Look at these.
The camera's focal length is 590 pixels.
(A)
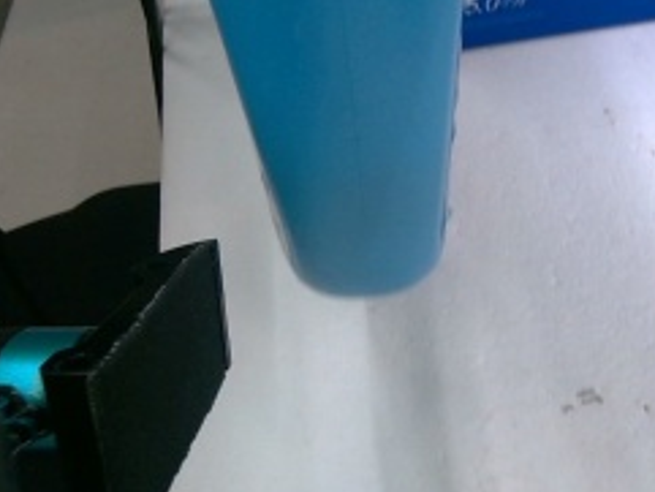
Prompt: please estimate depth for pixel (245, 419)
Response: 8.8in, roughly.

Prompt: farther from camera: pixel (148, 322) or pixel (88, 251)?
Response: Pixel (88, 251), it's more distant.

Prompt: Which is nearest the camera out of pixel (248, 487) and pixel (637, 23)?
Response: Pixel (248, 487) is nearer the lens.

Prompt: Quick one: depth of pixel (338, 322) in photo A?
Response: It's about 9.4in away.

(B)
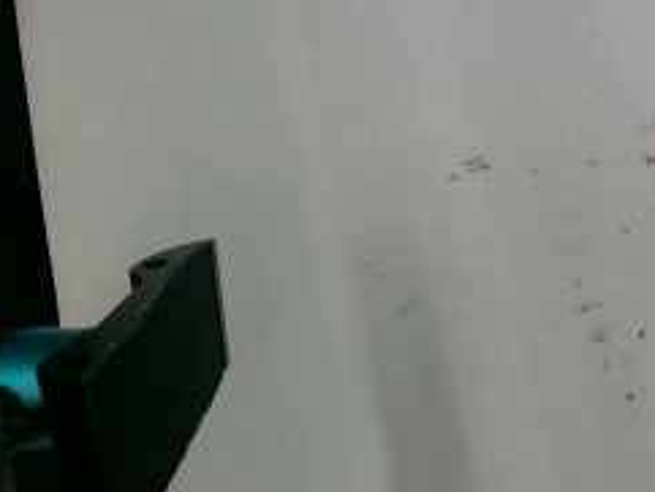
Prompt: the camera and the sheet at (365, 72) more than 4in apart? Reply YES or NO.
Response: YES.

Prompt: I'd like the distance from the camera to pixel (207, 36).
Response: 9.3in from the camera.

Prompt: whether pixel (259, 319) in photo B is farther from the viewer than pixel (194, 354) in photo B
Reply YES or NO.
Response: YES.

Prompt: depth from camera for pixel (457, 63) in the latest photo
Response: About 8.6in from the camera.

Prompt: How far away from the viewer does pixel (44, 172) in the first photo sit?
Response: It's about 56.3in away.

